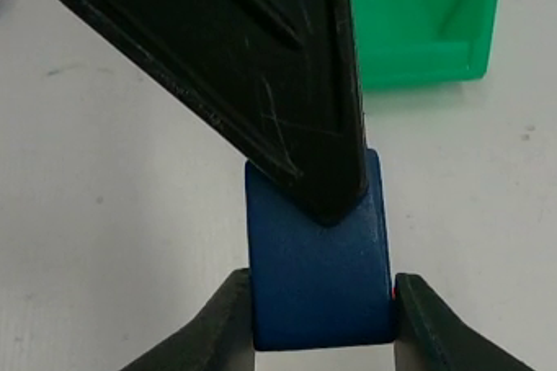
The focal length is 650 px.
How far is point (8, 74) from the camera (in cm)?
40.7
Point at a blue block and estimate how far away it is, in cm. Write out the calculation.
Location: (320, 281)
Edges: (251, 257), (386, 246)
Size in the image = √((386 − 251)² + (257 − 246)²) = 135 px
Physical size ≈ 2.9 cm
Distance = focal length × physical size ÷ size in the image = 650 × 2.9 ÷ 135 = 14.0 cm
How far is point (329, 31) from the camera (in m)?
0.127
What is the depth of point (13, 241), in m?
0.364
